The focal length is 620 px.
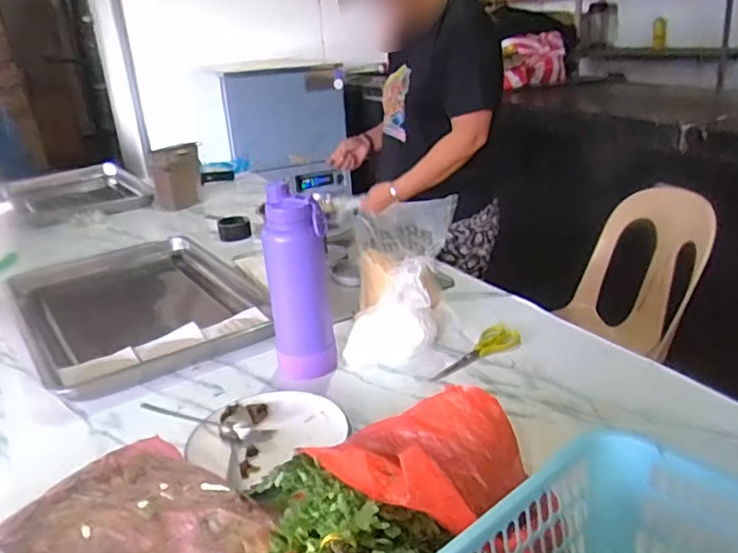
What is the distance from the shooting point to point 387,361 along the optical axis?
1.021 meters

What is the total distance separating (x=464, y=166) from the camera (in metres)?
1.450

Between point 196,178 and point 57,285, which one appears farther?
point 196,178

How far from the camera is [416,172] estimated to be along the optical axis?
1.482m

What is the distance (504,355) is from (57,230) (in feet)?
4.689

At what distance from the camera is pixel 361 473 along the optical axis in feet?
1.925

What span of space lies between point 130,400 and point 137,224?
3.416ft

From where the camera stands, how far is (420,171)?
1476mm

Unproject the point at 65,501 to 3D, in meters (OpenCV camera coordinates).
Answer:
(-0.286, 0.213, 0.603)

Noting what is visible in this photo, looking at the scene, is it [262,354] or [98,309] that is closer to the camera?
[262,354]

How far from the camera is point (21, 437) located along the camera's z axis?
90.4cm

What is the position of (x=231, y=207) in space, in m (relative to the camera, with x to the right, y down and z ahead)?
(-0.434, -0.219, 1.999)

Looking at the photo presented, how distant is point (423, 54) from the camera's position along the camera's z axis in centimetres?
143.2

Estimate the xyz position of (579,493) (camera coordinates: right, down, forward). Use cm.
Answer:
(20.1, 20.8, 58.4)

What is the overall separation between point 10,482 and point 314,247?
50.0 centimetres

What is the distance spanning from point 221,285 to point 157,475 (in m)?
0.778

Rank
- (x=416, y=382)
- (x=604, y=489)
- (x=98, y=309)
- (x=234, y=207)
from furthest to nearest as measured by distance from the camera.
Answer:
1. (x=234, y=207)
2. (x=98, y=309)
3. (x=416, y=382)
4. (x=604, y=489)

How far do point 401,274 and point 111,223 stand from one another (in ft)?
3.963

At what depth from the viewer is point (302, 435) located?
0.829 meters

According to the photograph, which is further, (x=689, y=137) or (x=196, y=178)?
(x=196, y=178)

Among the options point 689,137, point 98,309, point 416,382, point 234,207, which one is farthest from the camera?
point 234,207

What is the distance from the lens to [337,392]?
955 millimetres

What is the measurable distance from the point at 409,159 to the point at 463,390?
2.959ft
